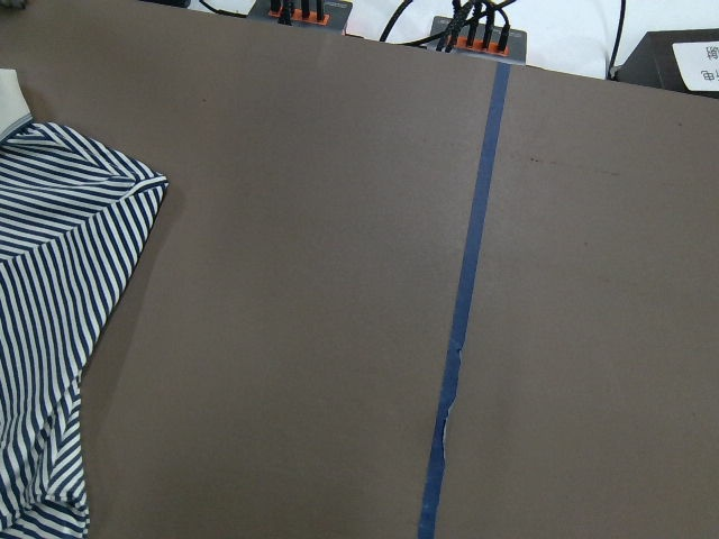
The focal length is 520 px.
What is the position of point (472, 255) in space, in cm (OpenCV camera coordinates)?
(7.6, -0.8, 35.6)

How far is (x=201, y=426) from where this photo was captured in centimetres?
32.5

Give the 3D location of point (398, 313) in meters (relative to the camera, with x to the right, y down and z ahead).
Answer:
(0.025, 0.031, 0.345)

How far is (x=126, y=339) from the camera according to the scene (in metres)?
0.34

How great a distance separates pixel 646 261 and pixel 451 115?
0.562ft

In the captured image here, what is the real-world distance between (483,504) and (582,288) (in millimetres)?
154

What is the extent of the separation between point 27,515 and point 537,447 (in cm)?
31.0

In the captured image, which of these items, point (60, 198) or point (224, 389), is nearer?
point (224, 389)

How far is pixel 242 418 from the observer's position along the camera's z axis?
326mm

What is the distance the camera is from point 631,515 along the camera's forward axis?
1.016 ft

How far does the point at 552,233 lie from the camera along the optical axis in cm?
36.1

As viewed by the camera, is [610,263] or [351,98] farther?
[351,98]

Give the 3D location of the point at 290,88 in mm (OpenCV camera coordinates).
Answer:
(-53, -136, 393)

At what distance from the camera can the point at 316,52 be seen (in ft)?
1.32

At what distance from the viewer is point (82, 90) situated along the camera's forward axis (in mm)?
394

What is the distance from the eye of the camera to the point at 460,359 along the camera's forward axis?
1.103 feet

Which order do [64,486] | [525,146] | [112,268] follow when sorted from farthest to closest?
[525,146], [112,268], [64,486]

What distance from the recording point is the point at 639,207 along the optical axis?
36.6 centimetres

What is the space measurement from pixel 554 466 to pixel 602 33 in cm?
41.5

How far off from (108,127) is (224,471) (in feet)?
0.85

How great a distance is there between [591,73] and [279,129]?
1.024 feet

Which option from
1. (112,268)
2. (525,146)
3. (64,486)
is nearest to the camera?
(64,486)

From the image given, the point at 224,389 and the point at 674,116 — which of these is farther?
the point at 674,116
